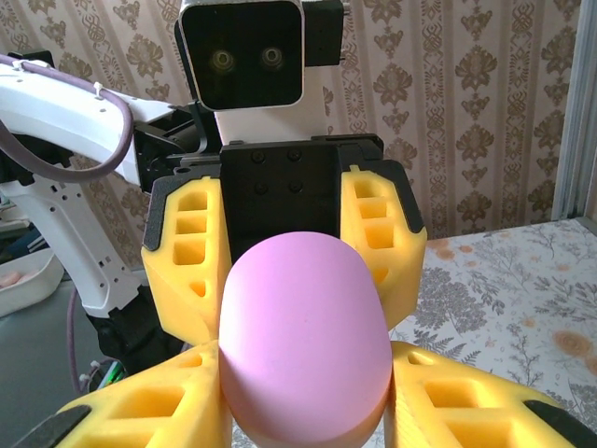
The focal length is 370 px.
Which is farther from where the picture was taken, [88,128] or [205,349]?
[88,128]

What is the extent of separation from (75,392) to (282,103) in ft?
2.048

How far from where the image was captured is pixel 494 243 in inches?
26.12

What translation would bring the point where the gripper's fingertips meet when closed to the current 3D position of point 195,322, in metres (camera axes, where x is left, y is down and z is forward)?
(0.032, -0.007, 0.012)

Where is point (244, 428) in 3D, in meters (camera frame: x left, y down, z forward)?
(0.012, 0.043, 0.075)

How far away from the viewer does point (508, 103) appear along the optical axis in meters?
0.651

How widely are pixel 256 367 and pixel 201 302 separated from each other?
35mm

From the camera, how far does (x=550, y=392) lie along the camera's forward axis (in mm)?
410

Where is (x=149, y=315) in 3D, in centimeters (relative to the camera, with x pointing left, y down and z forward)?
(21.3, 12.9, 51.1)

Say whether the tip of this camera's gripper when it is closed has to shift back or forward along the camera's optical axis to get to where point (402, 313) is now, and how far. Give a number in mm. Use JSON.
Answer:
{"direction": "forward", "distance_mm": 24}

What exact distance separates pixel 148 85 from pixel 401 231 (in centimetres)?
68.6

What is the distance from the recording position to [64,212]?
16.27 inches

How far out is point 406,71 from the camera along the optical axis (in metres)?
0.637

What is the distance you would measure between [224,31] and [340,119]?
584 millimetres

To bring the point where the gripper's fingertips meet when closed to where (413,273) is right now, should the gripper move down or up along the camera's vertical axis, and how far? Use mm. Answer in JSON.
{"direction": "up", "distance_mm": 19}

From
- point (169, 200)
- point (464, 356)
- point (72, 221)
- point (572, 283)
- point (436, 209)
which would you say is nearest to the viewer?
point (169, 200)

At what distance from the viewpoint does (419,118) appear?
0.674 m

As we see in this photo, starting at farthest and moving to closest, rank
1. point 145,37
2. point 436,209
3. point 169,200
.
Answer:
point 436,209
point 145,37
point 169,200

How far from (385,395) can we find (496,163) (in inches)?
29.29

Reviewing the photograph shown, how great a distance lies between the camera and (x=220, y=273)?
115 mm

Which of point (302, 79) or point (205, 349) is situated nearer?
point (205, 349)

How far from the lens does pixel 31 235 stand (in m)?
0.978

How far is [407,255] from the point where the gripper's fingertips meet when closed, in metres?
0.048

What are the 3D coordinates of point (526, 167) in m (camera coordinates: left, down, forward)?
(-0.441, -0.110, 0.706)

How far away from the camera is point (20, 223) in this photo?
3.303ft

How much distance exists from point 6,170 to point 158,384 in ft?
1.381

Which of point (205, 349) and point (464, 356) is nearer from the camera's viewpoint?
point (205, 349)
